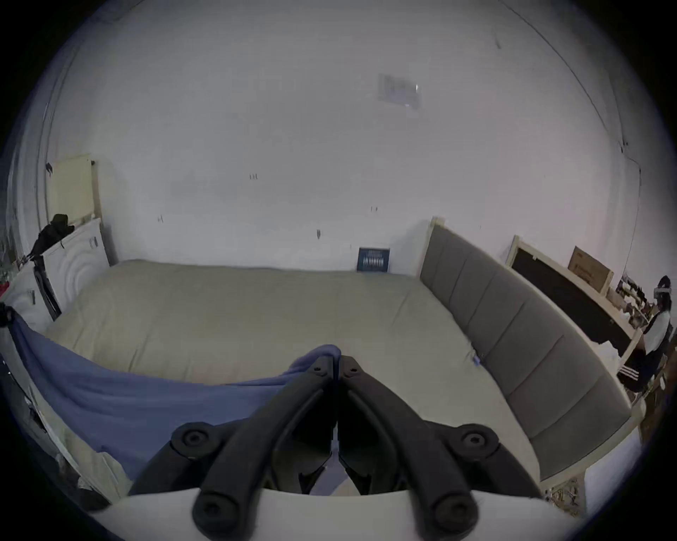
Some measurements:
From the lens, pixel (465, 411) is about 37.3 cm away.
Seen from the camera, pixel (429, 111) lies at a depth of 73.9 cm.
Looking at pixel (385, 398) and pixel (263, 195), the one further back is pixel (263, 195).
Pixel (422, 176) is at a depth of 91.0 cm.
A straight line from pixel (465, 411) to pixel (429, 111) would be 125.0 cm long.
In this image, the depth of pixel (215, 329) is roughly 57.4 cm.
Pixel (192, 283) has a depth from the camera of 78.6 cm.
